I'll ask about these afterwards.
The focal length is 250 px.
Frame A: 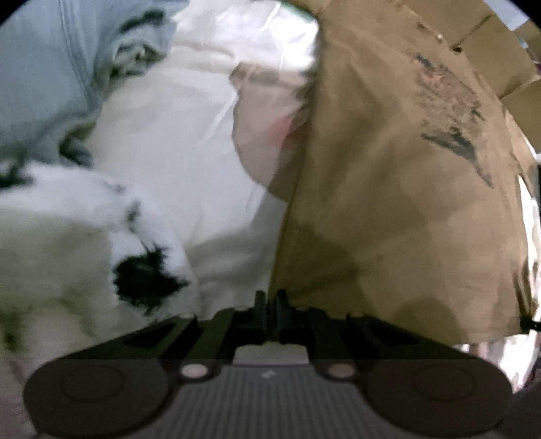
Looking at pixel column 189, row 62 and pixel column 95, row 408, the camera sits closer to pixel column 95, row 408.
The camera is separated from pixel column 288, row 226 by 206 mm.
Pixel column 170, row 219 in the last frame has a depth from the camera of 188 mm.
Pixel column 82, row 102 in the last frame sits 136 mm from the camera.
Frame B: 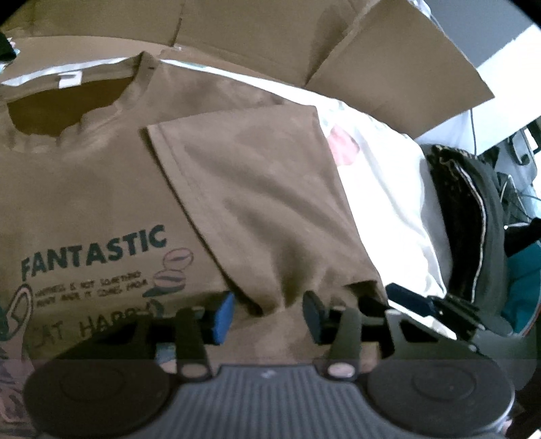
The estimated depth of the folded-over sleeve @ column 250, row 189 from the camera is 201 mm.
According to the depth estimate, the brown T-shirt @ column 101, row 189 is 149 mm from the camera.
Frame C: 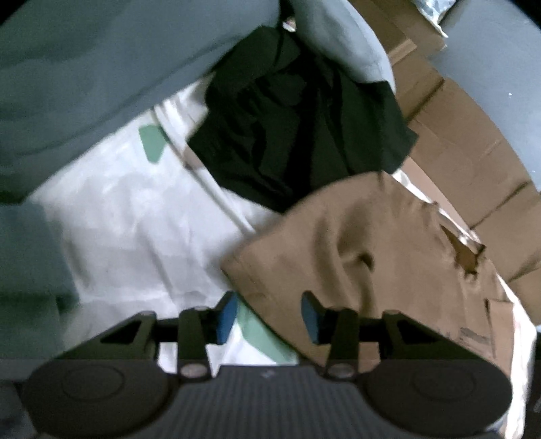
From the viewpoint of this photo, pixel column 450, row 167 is 435 mm away.
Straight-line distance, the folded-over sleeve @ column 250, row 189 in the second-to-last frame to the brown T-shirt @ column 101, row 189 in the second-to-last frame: 119 mm.
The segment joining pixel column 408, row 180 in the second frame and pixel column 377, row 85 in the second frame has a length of 146 mm.
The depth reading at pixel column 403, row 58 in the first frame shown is 268 mm.
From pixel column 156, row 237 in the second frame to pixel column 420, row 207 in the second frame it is 330 mm.
